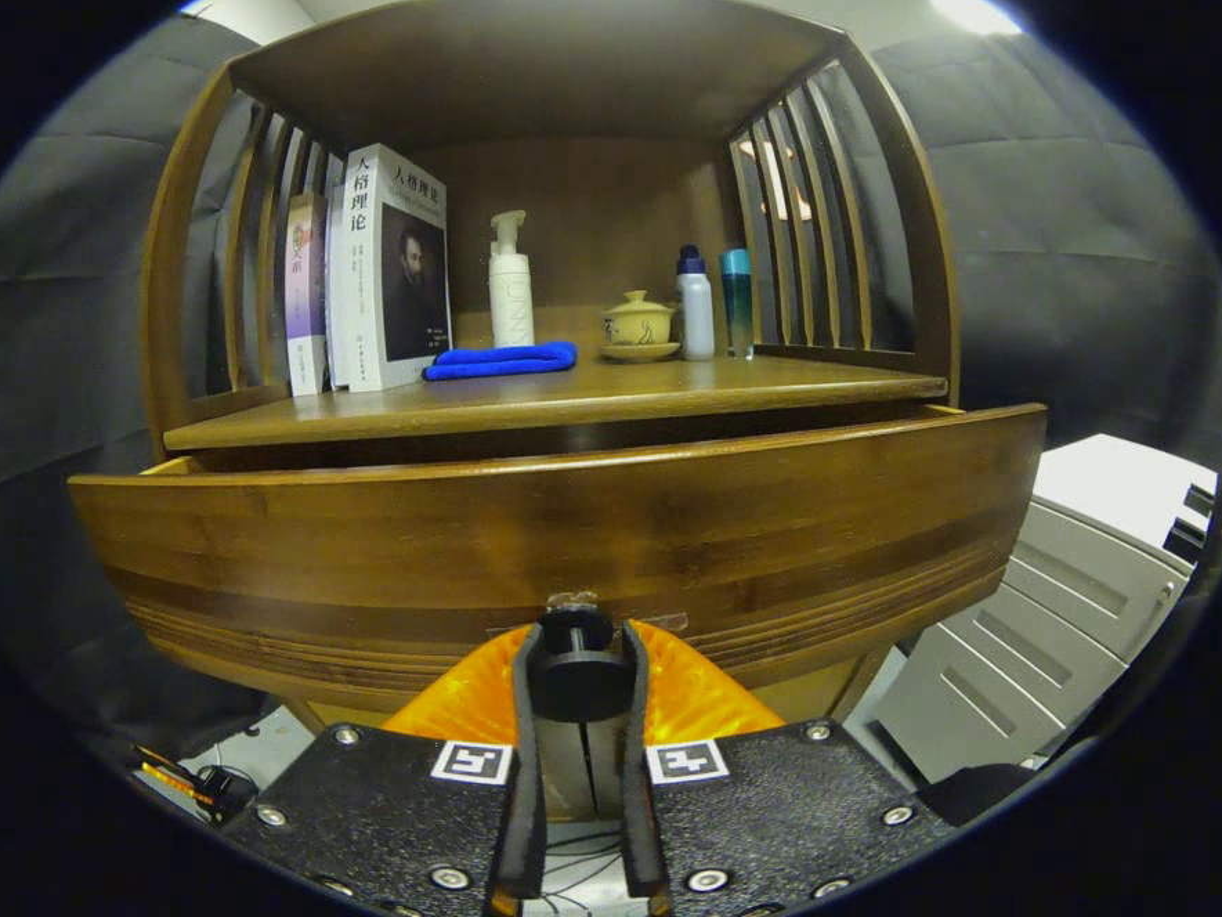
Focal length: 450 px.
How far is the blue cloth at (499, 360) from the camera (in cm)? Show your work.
Actual span ≈ 13.6 cm
Edges: (431, 366), (575, 354)
Span in the image = √((575 - 431)² + (366 - 354)²) = 144 px
Depth = focal length · actual span / span in the image = 450 · 13.6 / 144 = 42.5 cm
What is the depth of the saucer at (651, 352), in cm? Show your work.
Actual span ≈ 7.6 cm
Edges: (602, 354), (676, 351)
Span in the image = √((676 - 602)² + (354 - 351)²) = 74 px
Depth = focal length · actual span / span in the image = 450 · 7.6 / 74 = 46.2 cm
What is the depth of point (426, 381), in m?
0.411
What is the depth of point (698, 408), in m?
0.213
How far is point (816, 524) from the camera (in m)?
0.154
